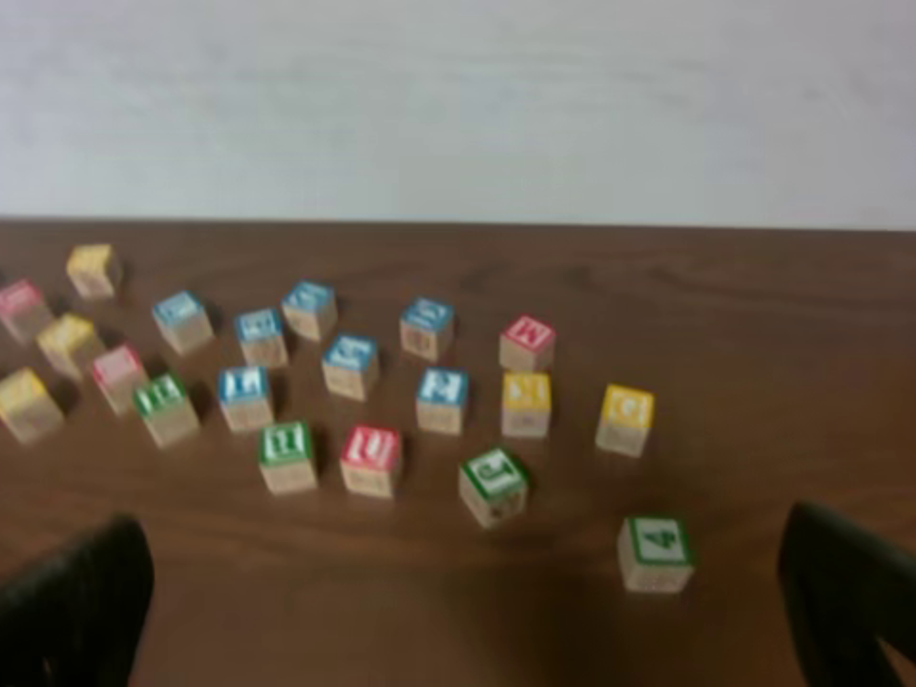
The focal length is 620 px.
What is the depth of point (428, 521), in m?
0.378
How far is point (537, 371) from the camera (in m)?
0.455
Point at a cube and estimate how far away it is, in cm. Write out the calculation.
Location: (653, 542)
Edge pixels: (656, 518), (656, 592)
Size in pixels = 592 − 518 = 74 px
Physical size ≈ 4.1 cm
Depth = focal length × physical size / size in pixels = 620 × 4.1 / 74 = 34.4 cm
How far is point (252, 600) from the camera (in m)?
0.343
